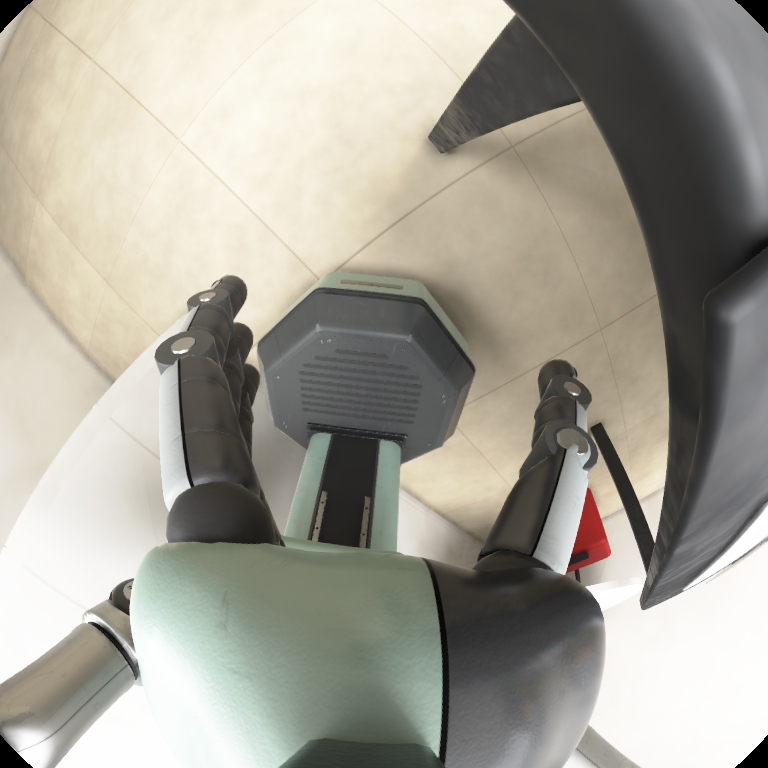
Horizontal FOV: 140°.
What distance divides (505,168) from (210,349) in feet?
2.550

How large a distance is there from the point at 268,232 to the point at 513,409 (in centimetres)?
95.0

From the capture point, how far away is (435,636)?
0.081 ft

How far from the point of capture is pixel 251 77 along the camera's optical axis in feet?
1.447

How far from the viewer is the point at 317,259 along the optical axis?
75.5 cm

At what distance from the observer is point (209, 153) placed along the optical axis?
0.563 metres

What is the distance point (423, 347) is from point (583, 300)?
1.785 feet

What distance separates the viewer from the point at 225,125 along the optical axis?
0.519 metres

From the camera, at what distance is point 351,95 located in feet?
1.603

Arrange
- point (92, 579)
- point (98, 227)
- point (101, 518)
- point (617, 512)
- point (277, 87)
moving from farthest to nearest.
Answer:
point (617, 512)
point (98, 227)
point (277, 87)
point (101, 518)
point (92, 579)

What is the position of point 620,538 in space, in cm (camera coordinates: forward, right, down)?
(140.6, 148.6, 97.1)

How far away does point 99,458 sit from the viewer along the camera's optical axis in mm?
465

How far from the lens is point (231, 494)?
0.139 feet

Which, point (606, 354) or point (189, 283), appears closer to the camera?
point (189, 283)

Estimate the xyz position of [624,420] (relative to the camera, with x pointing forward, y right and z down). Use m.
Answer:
(1.038, 1.007, 0.153)

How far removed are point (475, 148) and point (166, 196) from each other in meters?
0.827

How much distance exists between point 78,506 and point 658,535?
89.6cm

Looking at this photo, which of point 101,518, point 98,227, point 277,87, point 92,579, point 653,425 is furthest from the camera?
point 653,425

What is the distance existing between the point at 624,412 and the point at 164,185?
177.9 cm

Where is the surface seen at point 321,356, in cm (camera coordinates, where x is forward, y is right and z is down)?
(63.6, -12.9, -5.7)

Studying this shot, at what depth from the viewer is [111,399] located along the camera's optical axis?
0.543 m

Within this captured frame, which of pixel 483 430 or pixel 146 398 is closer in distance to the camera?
pixel 146 398

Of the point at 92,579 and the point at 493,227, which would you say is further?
the point at 493,227
